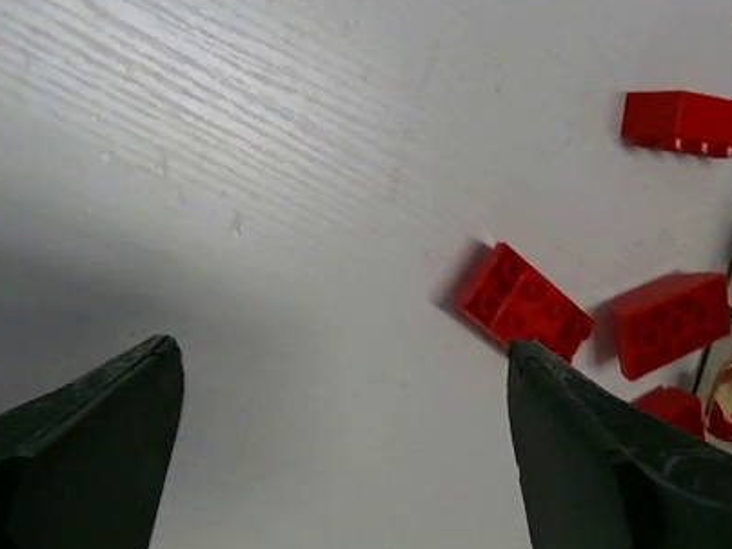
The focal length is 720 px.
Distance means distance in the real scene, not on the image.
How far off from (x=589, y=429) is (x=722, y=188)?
0.306 metres

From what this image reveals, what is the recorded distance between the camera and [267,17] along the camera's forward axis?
247 mm

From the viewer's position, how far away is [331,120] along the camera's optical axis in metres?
0.263

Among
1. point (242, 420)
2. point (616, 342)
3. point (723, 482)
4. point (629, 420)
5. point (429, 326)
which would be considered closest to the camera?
point (723, 482)

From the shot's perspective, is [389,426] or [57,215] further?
[389,426]

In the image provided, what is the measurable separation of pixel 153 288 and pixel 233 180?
0.153 feet

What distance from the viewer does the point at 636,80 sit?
318 mm

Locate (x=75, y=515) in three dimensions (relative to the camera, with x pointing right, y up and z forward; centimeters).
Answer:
(-3.9, -3.2, 9.5)

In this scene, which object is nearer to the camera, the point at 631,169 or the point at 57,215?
the point at 57,215

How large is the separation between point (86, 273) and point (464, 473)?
183 millimetres

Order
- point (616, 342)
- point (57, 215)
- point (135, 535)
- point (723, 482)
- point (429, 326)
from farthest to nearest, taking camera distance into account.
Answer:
point (616, 342) → point (429, 326) → point (57, 215) → point (135, 535) → point (723, 482)

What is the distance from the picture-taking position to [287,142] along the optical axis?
0.258m

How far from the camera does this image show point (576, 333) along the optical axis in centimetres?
30.6

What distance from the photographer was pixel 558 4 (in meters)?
0.294

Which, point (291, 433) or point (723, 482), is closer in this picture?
point (723, 482)

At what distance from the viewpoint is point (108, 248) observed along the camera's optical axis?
0.239 meters

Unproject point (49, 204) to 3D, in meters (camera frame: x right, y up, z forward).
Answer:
(-0.102, 0.023, 0.230)

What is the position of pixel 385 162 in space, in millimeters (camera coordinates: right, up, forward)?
(8, 43, 275)

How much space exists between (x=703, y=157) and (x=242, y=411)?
9.80 inches

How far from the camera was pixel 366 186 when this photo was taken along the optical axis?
0.899 feet

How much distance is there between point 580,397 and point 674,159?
10.54 inches

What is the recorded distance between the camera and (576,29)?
11.80 inches

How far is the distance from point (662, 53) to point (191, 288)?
232mm
